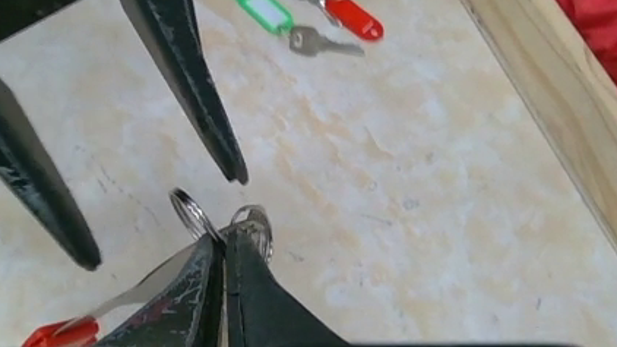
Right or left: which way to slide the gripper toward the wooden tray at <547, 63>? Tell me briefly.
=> The wooden tray at <547, 63> lies to the gripper's right.
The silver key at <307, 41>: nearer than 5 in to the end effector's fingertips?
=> no
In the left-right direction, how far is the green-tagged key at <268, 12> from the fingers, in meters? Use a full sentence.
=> The left/right gap between the gripper fingers and the green-tagged key at <268, 12> measures 0.021 m to the right.
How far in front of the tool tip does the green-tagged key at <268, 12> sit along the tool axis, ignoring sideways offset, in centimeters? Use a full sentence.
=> The approach depth from the fingertips to the green-tagged key at <268, 12> is about 25.8 cm.
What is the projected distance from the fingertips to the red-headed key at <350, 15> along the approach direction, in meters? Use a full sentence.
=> The approach-axis offset between the TCP and the red-headed key at <350, 15> is 0.262 m.
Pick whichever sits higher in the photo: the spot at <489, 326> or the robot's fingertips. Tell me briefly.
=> The robot's fingertips are higher in the photo.
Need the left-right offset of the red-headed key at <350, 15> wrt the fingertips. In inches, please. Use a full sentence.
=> With respect to the gripper tips, the lateral displacement of the red-headed key at <350, 15> is 3.1 in to the right.
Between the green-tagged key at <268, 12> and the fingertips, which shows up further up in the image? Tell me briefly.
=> In the image, the green-tagged key at <268, 12> appears further up.
